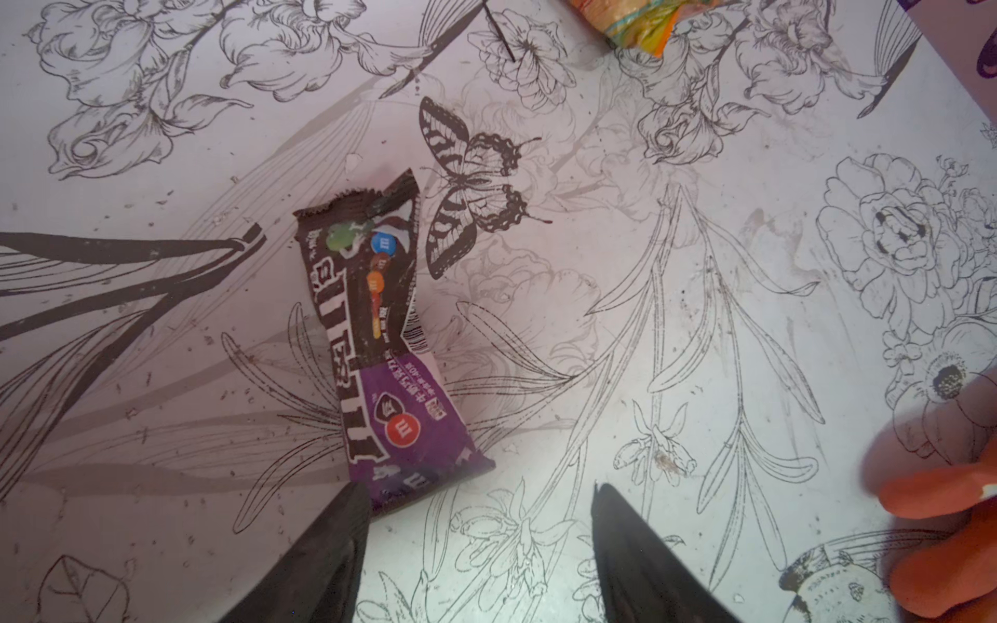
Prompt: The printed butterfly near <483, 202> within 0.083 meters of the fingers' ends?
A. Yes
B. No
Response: B

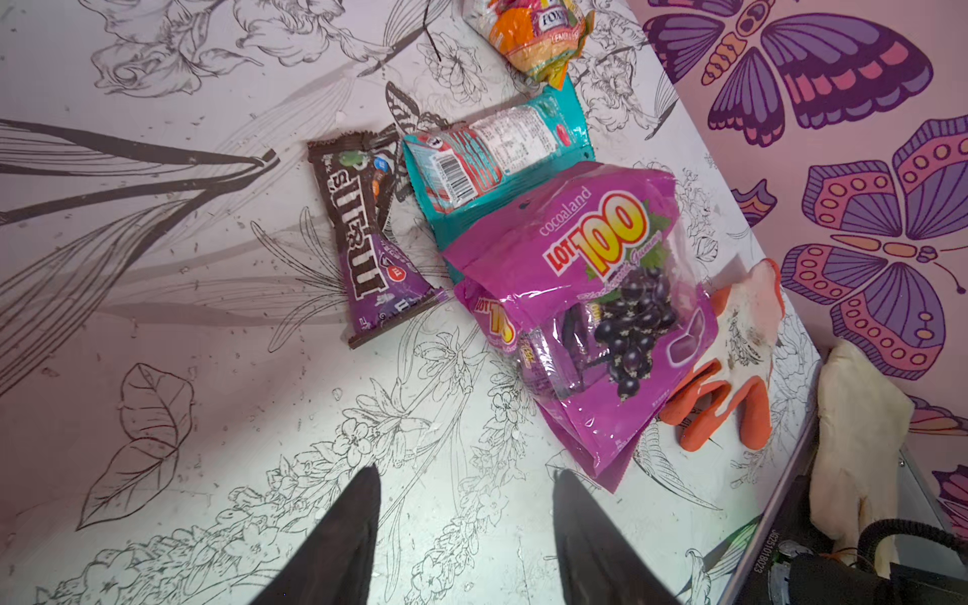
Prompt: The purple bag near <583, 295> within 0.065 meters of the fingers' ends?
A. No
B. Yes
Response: A

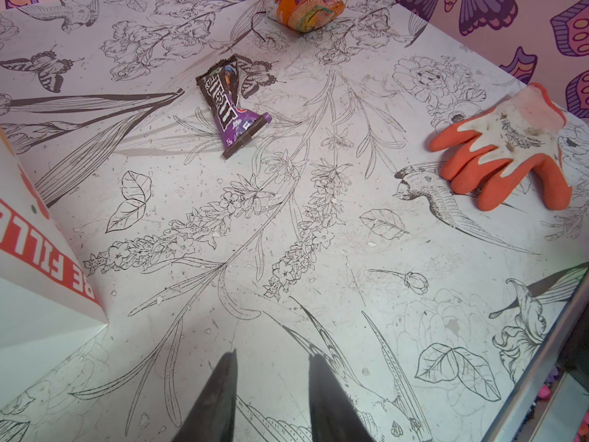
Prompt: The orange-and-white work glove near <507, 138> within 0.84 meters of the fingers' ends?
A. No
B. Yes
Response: B

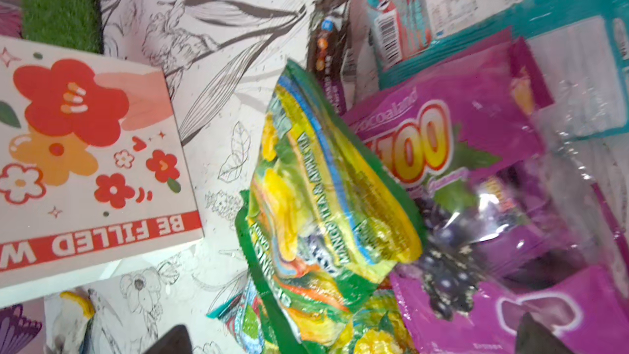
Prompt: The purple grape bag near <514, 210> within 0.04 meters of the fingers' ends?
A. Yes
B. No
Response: B

